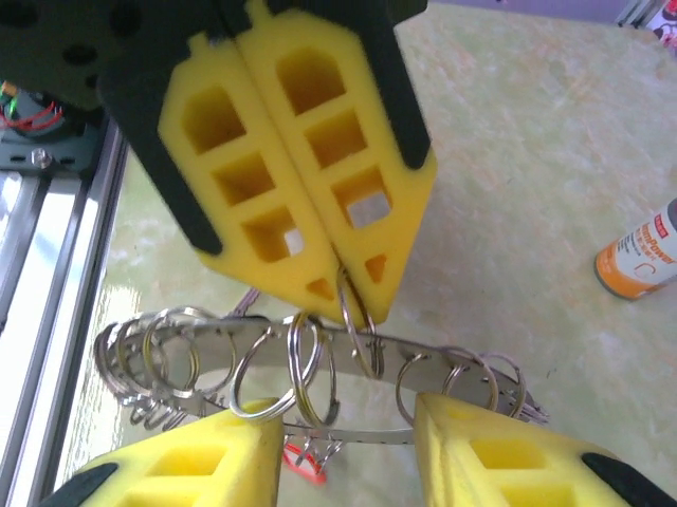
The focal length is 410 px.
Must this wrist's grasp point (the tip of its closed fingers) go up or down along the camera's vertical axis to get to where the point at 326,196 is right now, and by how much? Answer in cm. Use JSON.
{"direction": "up", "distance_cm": 4.7}

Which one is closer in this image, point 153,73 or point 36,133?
point 153,73

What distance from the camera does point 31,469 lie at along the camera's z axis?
233 mm

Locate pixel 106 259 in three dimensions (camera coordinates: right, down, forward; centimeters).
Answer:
(-17.3, 0.4, 30.0)

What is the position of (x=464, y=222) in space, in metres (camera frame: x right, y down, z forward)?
(0.113, -0.029, 0.376)

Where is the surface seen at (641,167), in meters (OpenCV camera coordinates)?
(0.339, -0.098, 0.460)

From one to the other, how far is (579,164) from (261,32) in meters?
0.47

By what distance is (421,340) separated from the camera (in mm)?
312

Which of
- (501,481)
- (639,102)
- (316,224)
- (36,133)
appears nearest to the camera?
(501,481)

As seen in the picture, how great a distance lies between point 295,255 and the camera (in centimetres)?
8.2

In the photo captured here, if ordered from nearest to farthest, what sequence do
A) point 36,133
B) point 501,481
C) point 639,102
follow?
1. point 501,481
2. point 36,133
3. point 639,102

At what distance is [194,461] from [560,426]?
12.03 inches

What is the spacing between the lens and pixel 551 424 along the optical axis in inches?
11.72

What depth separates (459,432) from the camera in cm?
7.1

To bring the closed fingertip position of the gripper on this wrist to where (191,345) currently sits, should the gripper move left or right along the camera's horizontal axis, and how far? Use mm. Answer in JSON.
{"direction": "left", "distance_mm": 39}

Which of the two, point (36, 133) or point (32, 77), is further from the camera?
point (36, 133)

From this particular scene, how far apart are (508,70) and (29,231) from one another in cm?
52.8

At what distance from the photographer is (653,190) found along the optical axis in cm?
44.4

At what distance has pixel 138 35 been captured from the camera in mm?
70

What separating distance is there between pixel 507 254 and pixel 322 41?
1.101 ft

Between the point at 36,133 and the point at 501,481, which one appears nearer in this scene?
the point at 501,481

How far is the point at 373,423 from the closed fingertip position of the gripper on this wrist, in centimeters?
20.1

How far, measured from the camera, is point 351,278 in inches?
3.33

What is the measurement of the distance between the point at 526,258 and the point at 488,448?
33.0 centimetres

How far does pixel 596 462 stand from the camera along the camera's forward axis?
6.1 cm

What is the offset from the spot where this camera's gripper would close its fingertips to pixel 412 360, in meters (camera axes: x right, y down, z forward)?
(0.014, -0.012, 0.002)

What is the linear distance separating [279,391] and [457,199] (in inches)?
9.32
